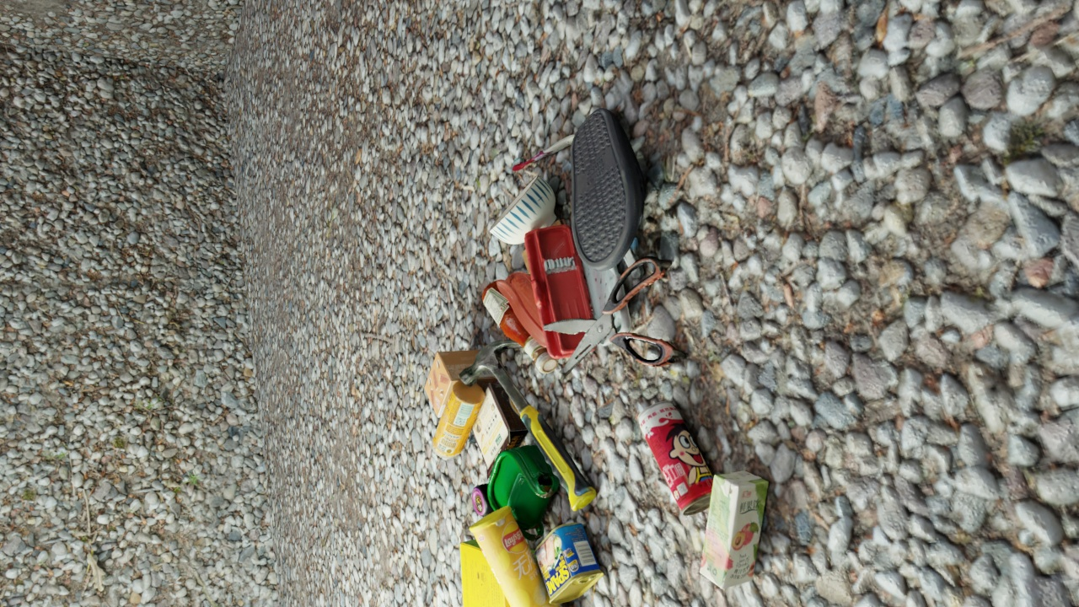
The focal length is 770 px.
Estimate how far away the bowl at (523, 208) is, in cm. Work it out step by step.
Edges: (550, 186), (500, 240)
True span across the view ≈ 11.5 cm
Span in the image = √((550 - 500)² + (240 - 186)²) = 74 px
Depth = focal length · true span / span in the image = 770 · 11.5 / 74 = 119.7 cm
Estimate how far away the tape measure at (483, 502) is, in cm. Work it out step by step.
Edges: (477, 485), (484, 516)
True span across the view ≈ 5.6 cm
Span in the image = √((484 - 477)² + (516 - 485)²) = 32 px
Depth = focal length · true span / span in the image = 770 · 5.6 / 32 = 134.8 cm
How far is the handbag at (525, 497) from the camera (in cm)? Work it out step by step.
Edges: (528, 445), (528, 539)
True span across the view ≈ 15.1 cm
Span in the image = 539 - 445 = 94 px
Depth = focal length · true span / span in the image = 770 · 15.1 / 94 = 123.7 cm
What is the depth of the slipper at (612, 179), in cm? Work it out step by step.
Edges: (607, 109), (607, 268)
True span across the view ≈ 21.2 cm
Span in the image = 268 - 109 = 159 px
Depth = focal length · true span / span in the image = 770 · 21.2 / 159 = 102.7 cm
